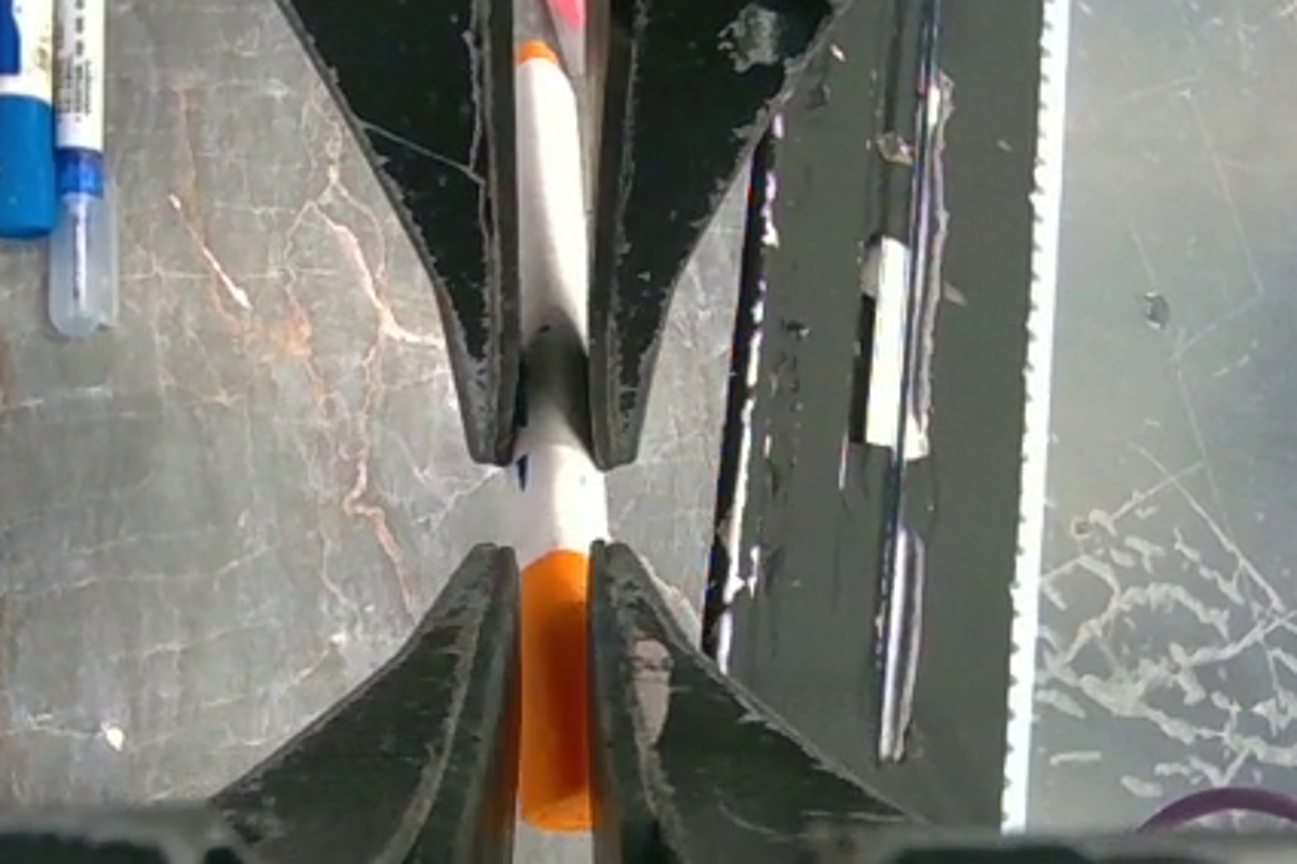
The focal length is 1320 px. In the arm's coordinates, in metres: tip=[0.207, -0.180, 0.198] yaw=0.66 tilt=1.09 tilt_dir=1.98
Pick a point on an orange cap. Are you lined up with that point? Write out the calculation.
Orange cap: at (556, 715)
Going straight down, the gripper lands at: (217, 597)
Gap right in the image ~ 0.000 m
Gap up in the image ~ -0.015 m
Image right, in the arm's axes = (cos(yaw), sin(yaw)) = (cos(0.66), sin(0.66)) = (0.790, 0.613)
Image up, in the arm's axes = (-sin(yaw), cos(yaw)) = (-0.613, 0.790)
Move = gap right * image right + gap up * image up = 0.000 * (0.790, 0.613) + (-0.015) * (-0.613, 0.790) = (0.009, -0.012) m
Goal = tip + move = (0.207, -0.180) + (0.009, -0.012) = (0.216, -0.192) m
Length of the move = sqrt(0.009**2 + (-0.012)**2) = 0.015 m
Lined up (within 0.02 m)? 0.015 < 0.02, so yes
